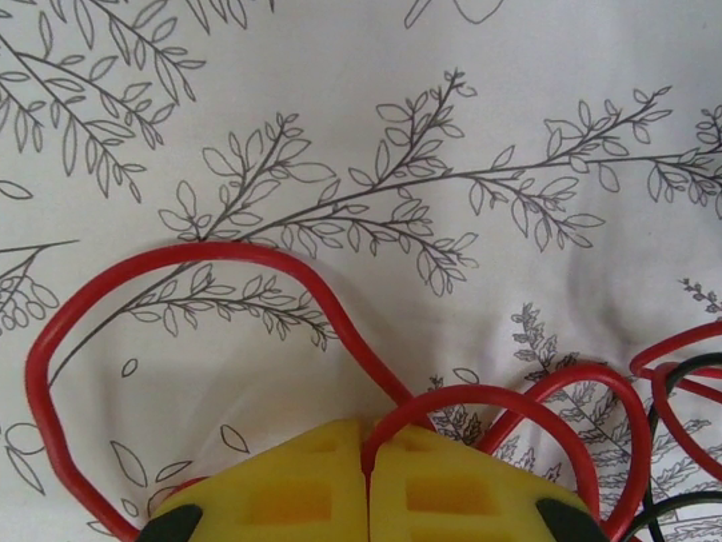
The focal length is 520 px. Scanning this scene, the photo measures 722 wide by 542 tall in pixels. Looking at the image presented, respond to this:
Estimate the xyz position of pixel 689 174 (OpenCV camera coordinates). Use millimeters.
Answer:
(54, -16, 84)

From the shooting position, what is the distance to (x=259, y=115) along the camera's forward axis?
0.08 m

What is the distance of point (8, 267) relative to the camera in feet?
0.27

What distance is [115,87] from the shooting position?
0.08 metres

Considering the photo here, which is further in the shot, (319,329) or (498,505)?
(319,329)

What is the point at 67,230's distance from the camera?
0.08m

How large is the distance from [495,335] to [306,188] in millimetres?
41

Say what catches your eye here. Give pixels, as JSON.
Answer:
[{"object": "thin red wire", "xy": [214, 250]}]

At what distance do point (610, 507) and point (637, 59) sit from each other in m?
0.08

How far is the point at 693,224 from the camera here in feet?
0.28

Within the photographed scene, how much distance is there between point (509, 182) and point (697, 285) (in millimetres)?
39

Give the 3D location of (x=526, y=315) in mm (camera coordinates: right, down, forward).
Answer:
(28, 8, 89)

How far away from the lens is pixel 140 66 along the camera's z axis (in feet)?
0.25

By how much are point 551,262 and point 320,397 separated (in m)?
0.05

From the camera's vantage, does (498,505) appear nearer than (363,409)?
Yes

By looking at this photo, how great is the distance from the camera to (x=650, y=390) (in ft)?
0.31

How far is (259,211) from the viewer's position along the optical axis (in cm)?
8.2
